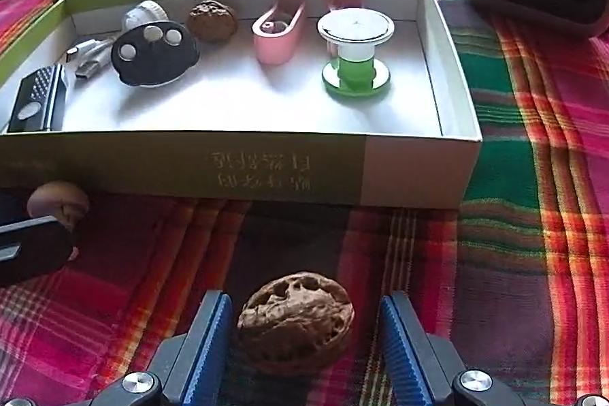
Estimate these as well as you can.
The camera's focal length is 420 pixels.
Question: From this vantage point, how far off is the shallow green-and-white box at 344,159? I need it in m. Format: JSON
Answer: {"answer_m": 0.133}

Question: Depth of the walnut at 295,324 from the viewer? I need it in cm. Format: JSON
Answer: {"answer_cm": 10.1}

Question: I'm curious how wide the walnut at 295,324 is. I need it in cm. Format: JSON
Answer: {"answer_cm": 3.0}

